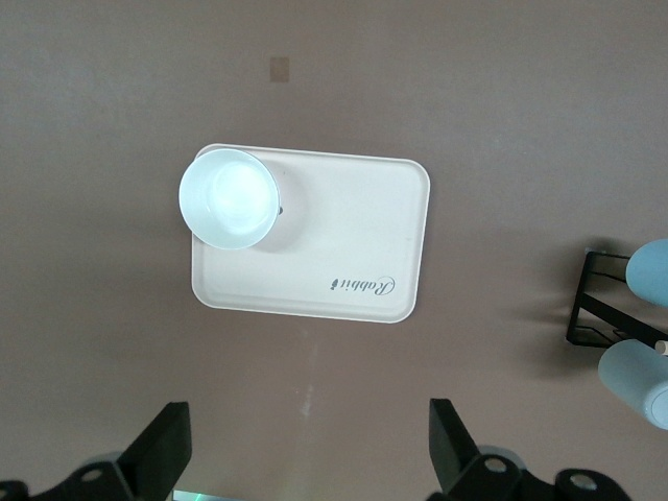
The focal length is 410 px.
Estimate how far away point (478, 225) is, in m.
0.536
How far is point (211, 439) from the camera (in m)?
0.610
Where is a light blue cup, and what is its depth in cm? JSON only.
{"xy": [648, 265], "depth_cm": 43.6}
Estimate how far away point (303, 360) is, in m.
0.581
